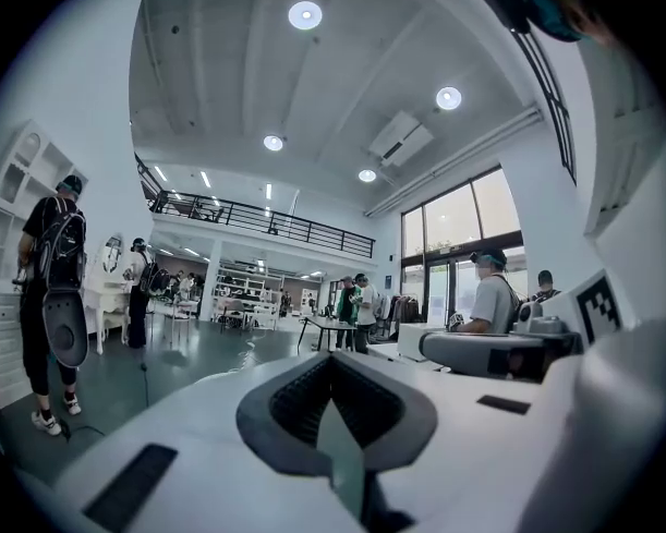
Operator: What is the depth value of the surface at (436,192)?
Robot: Approx. 4.41 m.
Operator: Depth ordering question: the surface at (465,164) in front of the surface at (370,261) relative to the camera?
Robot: Yes.
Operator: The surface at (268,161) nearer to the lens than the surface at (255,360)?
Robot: No.
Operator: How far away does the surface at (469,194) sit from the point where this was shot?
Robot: Approx. 3.45 m.
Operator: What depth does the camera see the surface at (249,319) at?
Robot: Approx. 4.21 m.
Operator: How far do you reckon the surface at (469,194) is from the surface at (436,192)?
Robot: Approx. 1.10 m.
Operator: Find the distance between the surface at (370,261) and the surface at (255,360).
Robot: Approx. 4.79 m.
